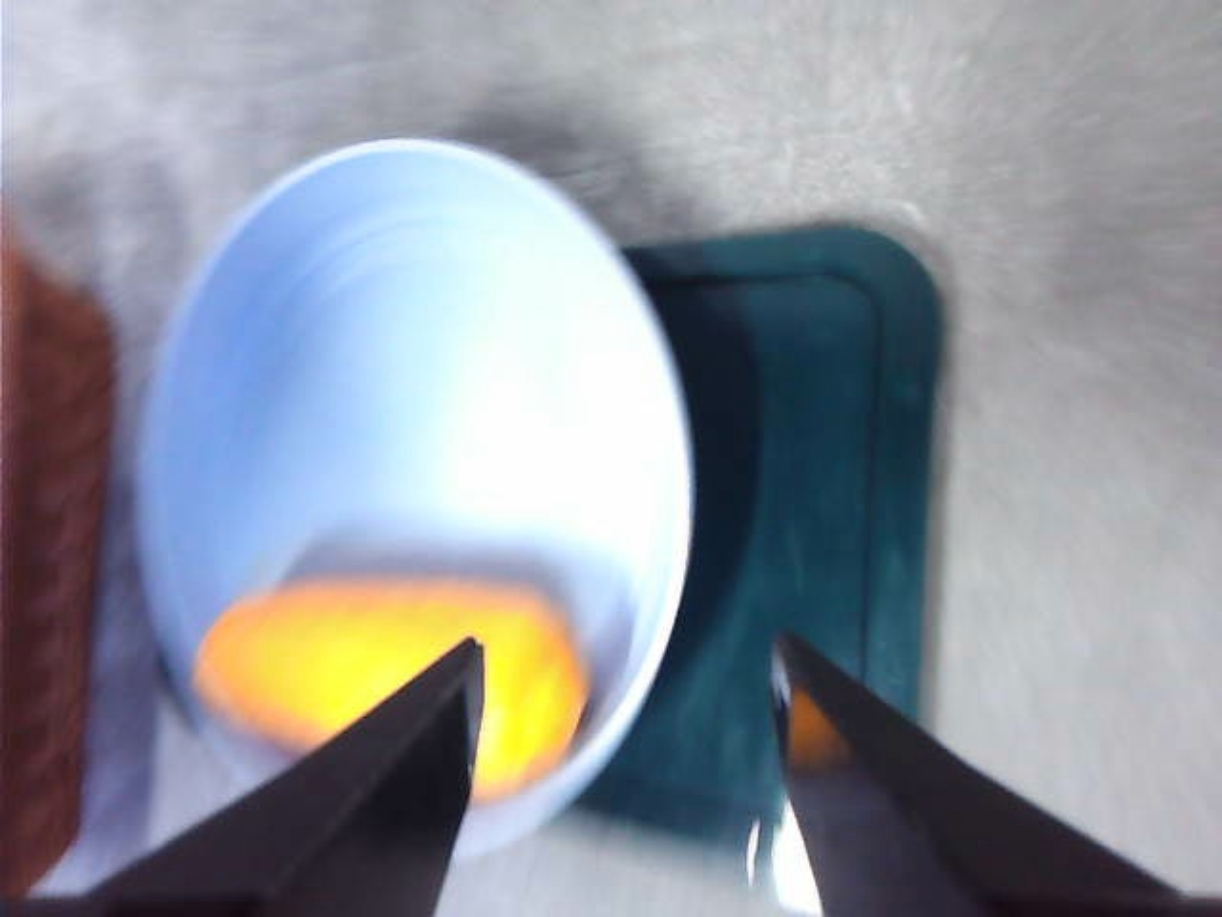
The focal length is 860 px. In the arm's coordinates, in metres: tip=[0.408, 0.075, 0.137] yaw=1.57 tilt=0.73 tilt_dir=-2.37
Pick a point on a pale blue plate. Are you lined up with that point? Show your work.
Pale blue plate: pixel (403, 325)
Spot straight below the gripper: (848, 624)
Gap right in the image ≈ -0.135 m
Gap up in the image ≈ 0.087 m
Image right, in the arm's axes = (cos(yaw), sin(yaw)) = (cos(1.57), sin(1.57)) = (0.001, 1.000)
Image up, in the arm's axes = (-sin(yaw), cos(yaw)) = (-1.000, 0.001)
Move = gap right × image right + gap up × image up = -0.135 × (0.001, 1.000) + 0.087 × (-1.000, 0.001) = (-0.087, -0.135) m
Target = tip + move = (0.408, 0.075) + (-0.087, -0.135) = (0.321, -0.060) m
Distance to move = √((-0.087)² + (-0.135)²) = 0.161 m
Lined up (within 0.02 m)? 0.161 ≥ 0.02, so no
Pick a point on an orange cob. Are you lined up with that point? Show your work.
Orange cob: pixel (365, 669)
Spot straight below the gripper: (848, 624)
Gap right in the image ≈ -0.112 m
Gap up in the image ≈ -0.015 m
Image right, in the arm's axes = (cos(yaw), sin(yaw)) = (cos(1.57), sin(1.57)) = (0.001, 1.000)
Image up, in the arm's axes = (-sin(yaw), cos(yaw)) = (-1.000, 0.001)
Move = gap right × image right + gap up × image up = -0.112 × (0.001, 1.000) + (-0.015) × (-1.000, 0.001) = (0.015, -0.112) m
Target = tip + move = (0.408, 0.075) + (0.015, -0.112) = (0.423, -0.037) m
Distance to move = √(0.015² + (-0.112)²) = 0.113 m
Lined up (within 0.02 m)? 0.113 ≥ 0.02, so no
